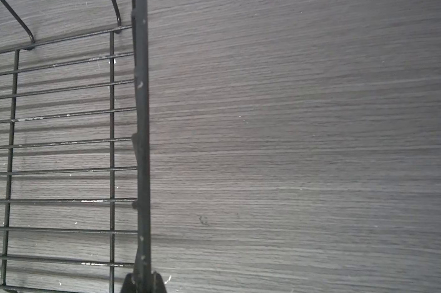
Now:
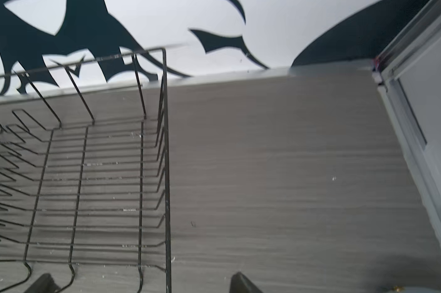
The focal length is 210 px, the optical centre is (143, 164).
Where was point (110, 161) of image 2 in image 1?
[60, 112]
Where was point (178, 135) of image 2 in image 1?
[177, 58]
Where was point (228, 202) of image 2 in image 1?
[270, 180]
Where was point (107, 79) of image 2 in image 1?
out of view
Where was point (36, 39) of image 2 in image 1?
out of view
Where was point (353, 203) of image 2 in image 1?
out of view
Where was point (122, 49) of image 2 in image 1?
out of view
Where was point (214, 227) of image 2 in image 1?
[243, 226]
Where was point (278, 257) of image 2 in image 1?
[361, 283]
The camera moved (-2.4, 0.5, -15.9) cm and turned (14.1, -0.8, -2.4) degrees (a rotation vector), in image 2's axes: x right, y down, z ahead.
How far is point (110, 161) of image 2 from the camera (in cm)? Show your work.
Match in image 1: (60, 112)
Lens distortion: small
With the camera's turn undone = (60, 112) rotated by (-14.1, 0.8, 2.4) degrees = (67, 162)
Parallax in x = 67 - 110 = -43 px
Pixels from centre = 67 - 143 = -76 px
Depth = (focal length * move right - pixels from centre * move ahead) / parallax = (210 * (-2.4) - (-76) * (-15.9)) / (-43) = (-504 - 1208.4) / (-43) = -1712.4 / (-43) = 39.8 cm
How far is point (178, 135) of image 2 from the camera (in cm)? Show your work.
Match in image 1: (177, 58)
Lens distortion: small, but non-square pixels can throw off triangulation
Estimated depth ~ 38.9 cm
